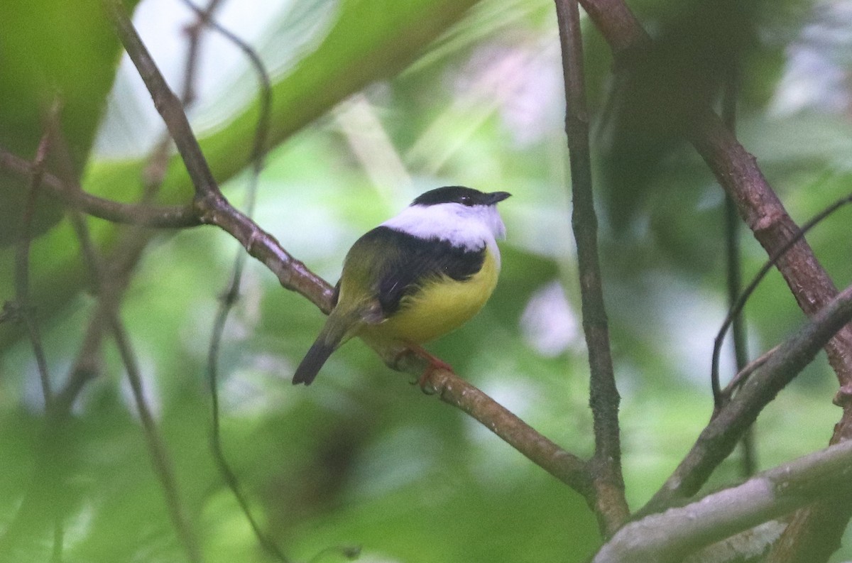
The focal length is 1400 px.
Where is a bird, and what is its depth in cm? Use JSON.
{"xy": [416, 276], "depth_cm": 50.1}
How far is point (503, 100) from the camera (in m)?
0.621
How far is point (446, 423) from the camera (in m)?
0.446
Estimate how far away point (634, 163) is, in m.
0.327
